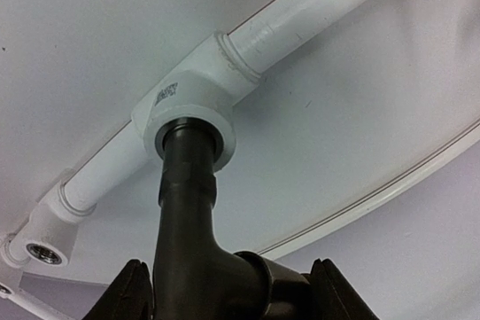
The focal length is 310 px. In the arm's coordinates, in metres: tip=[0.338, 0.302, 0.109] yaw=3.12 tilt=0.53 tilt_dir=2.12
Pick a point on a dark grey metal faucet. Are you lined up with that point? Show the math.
Dark grey metal faucet: pixel (188, 191)
Where the gripper would land: (205, 152)
Error right in the image ~ -0.009 m
Error up in the image ~ 0.019 m (measured in the arm's xy plane; from this camera angle, the point appears below the landing spot)
Image right, in the arm's axes = (cos(yaw), sin(yaw)) = (cos(3.12), sin(3.12)) = (-1.000, 0.022)
Image up, in the arm's axes = (-sin(yaw), cos(yaw)) = (-0.022, -1.000)
Move = error right * image right + error up * image up = -0.009 * (-1.000, 0.022) + 0.019 * (-0.022, -1.000) = (0.009, -0.019) m
Target = tip + move = (0.338, 0.302) + (0.009, -0.019) = (0.347, 0.283) m
Distance to move = sqrt(0.009**2 + (-0.019)**2) = 0.021 m
Lined up (within 0.02 m)? 0.021 >= 0.02, so no
